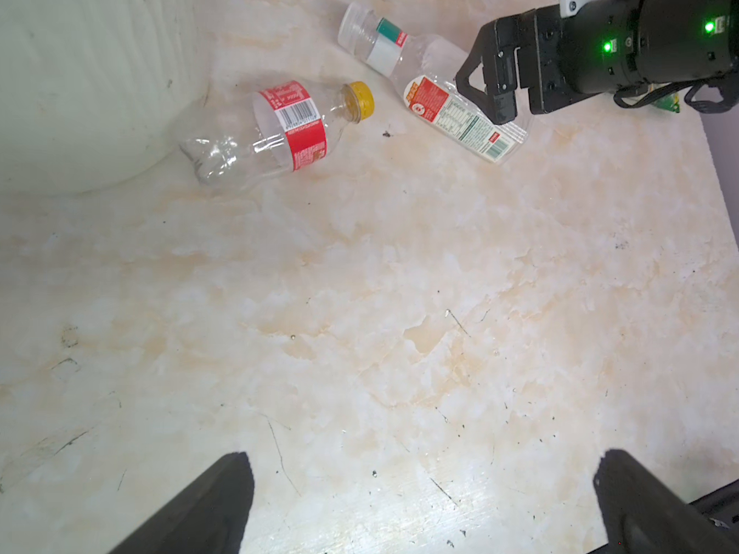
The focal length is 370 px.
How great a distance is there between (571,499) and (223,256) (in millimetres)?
393

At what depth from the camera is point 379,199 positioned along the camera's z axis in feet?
1.18

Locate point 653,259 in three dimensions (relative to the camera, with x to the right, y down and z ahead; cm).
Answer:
(38.3, -2.2, 44.5)

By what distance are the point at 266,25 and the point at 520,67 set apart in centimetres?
24.8

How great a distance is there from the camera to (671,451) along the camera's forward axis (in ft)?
1.29

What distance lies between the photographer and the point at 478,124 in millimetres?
347

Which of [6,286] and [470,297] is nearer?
[6,286]

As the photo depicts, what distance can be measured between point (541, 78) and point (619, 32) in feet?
0.17

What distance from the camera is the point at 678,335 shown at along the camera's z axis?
0.43 metres

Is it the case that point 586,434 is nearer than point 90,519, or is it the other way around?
point 90,519

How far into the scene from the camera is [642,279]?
17.07 inches

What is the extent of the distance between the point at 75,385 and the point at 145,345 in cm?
4.3

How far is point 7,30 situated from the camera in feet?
0.53

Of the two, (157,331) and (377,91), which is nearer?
(157,331)

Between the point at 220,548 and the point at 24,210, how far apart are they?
0.30m

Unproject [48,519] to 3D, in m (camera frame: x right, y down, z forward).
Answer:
(-0.194, 0.139, 0.263)

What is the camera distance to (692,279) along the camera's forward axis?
459 mm

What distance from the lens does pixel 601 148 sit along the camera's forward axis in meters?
0.46

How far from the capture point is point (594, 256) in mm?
418

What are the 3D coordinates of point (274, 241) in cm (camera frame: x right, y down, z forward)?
(-7.8, -3.0, 32.8)

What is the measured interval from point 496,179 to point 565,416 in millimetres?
253

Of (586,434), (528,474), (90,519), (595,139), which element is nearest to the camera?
(90,519)

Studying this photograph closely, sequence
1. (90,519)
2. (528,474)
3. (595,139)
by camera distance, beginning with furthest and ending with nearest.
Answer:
(595,139)
(528,474)
(90,519)
